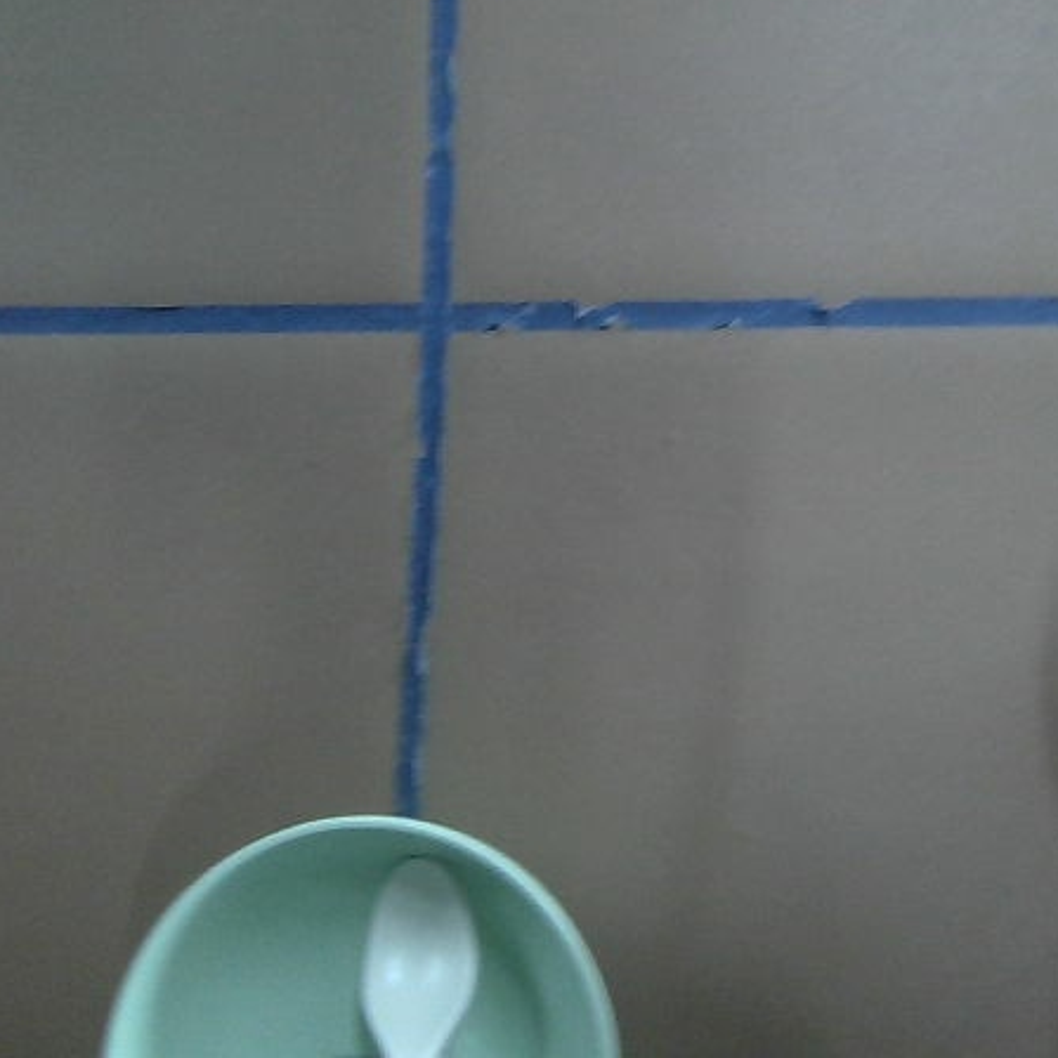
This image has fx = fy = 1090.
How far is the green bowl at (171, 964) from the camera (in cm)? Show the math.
Physical size ≈ 11.6 cm
Opposite edges: (149, 936), (582, 936)
Size in the image = 582 - 149 = 433 px
Depth = focal length × physical size / size in the image = 1090 × 11.6 / 433 = 29.2 cm
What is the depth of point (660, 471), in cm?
35.9
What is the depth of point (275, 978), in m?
0.327
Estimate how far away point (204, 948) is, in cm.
30.7
